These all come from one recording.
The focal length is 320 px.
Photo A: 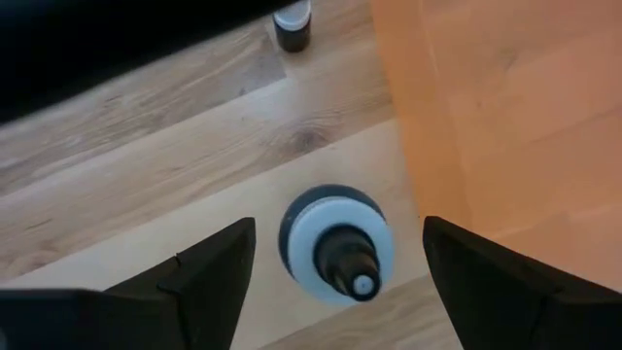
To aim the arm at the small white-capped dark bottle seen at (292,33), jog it one inch left and three inches up.
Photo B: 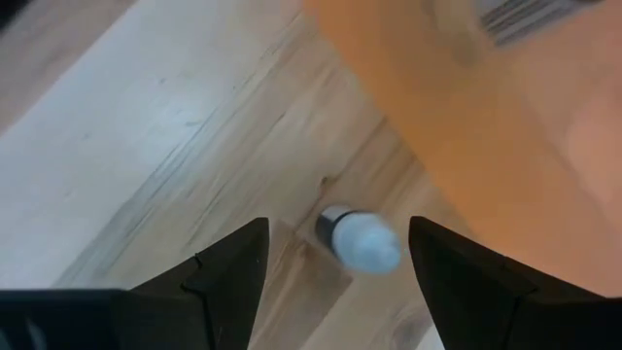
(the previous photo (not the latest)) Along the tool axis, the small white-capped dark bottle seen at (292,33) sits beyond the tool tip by three inches.
